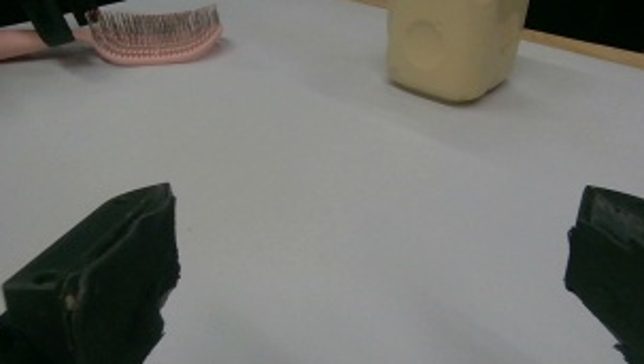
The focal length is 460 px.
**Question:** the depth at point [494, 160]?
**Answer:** Depth: 0.279m.

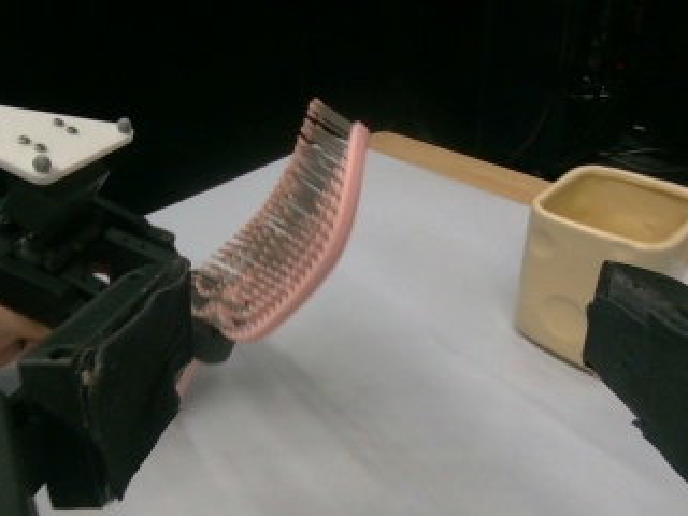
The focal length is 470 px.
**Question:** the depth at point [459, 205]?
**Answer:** Depth: 0.504m.

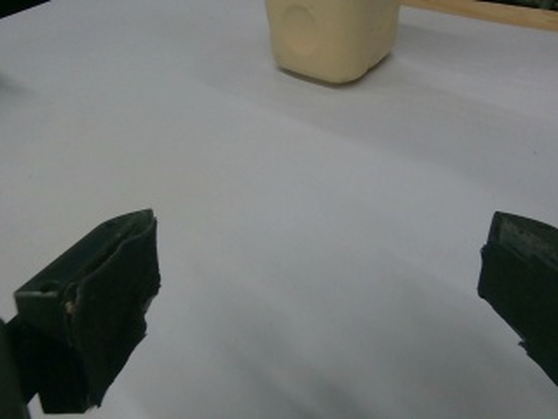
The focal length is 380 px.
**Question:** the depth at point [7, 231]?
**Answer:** Depth: 0.220m.

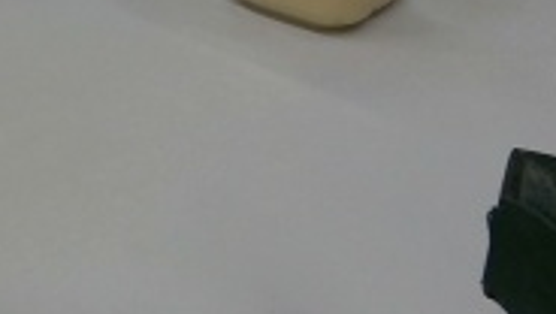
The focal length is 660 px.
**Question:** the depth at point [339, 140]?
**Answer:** Depth: 0.273m.

